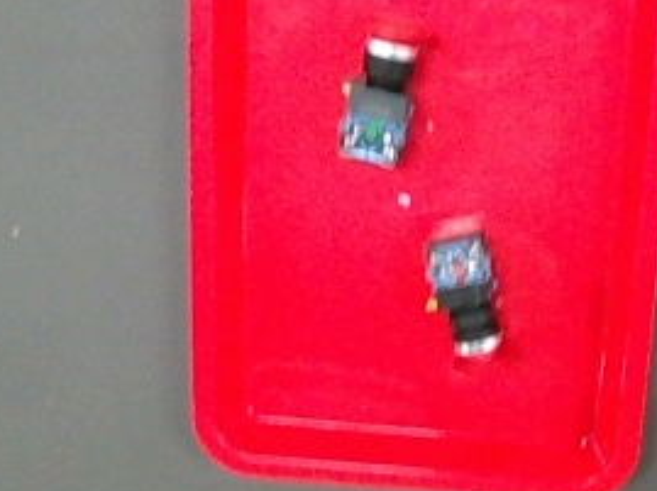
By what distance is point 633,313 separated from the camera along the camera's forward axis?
0.52m

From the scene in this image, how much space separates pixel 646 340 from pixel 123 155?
32.4cm

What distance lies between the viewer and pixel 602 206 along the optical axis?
0.53 metres

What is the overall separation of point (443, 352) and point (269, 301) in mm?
108

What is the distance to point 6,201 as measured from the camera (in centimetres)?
60.7

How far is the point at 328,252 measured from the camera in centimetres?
57.0

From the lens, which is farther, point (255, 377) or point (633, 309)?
point (255, 377)

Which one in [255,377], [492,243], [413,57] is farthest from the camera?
[255,377]

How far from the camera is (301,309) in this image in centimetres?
58.2

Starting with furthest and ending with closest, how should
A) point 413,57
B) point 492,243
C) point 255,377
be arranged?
point 255,377, point 492,243, point 413,57

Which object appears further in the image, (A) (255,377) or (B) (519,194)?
(A) (255,377)

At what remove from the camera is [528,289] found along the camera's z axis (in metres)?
0.55

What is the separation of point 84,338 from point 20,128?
132 millimetres

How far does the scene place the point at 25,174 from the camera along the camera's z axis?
600 millimetres

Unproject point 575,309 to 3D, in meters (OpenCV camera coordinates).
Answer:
(0.145, 0.038, 0.544)

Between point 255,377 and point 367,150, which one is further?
point 255,377

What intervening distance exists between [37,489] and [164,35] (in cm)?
30.5

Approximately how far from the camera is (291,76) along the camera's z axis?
1.801 ft

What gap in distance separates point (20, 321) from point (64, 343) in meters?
0.03

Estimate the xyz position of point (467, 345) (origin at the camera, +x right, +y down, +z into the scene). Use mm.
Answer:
(80, 57, 535)

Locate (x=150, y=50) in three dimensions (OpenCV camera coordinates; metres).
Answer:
(-0.099, -0.112, 0.565)

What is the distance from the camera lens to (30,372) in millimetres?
632
